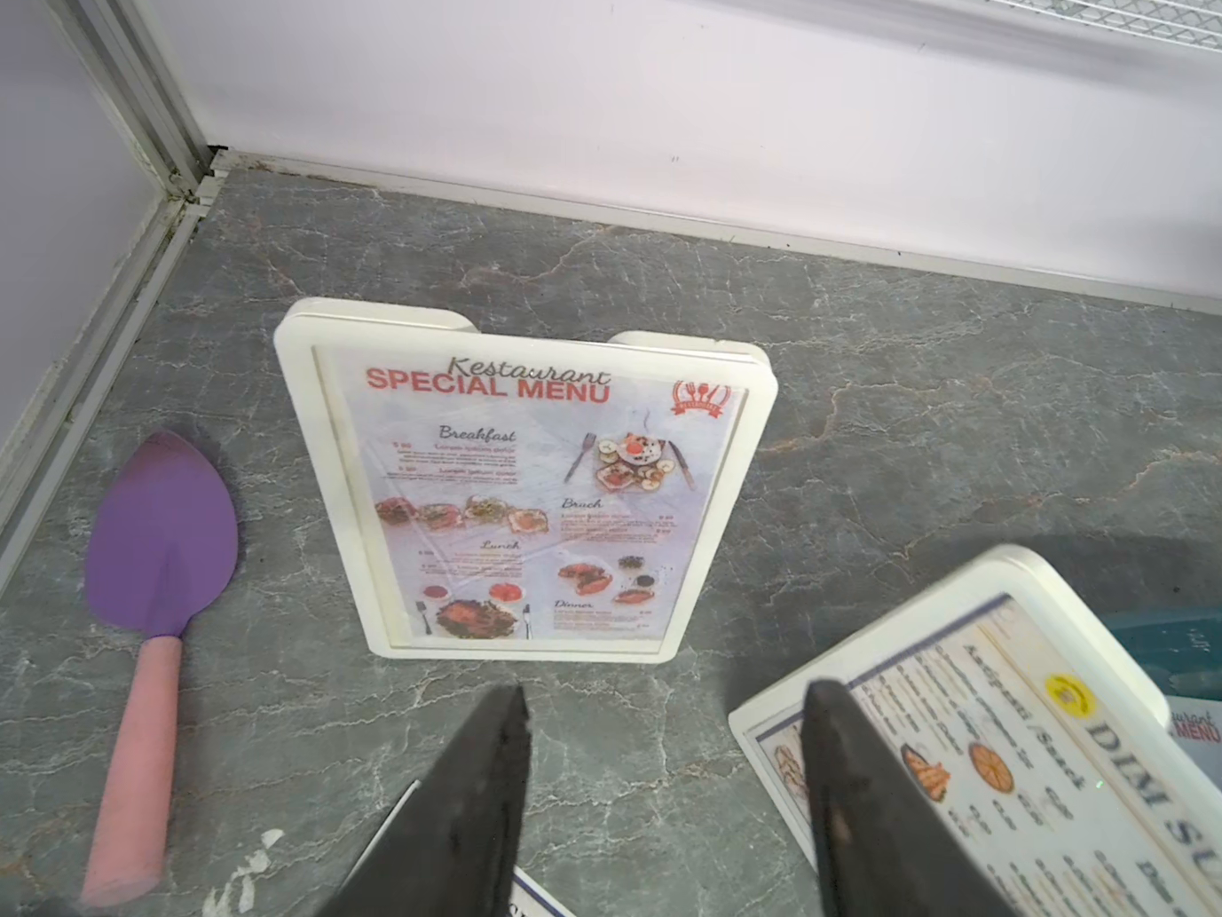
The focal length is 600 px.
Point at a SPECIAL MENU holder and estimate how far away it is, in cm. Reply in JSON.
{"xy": [521, 484], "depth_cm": 24.1}
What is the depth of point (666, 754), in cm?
33.2
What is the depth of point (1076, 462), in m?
0.48
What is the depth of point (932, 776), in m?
0.23
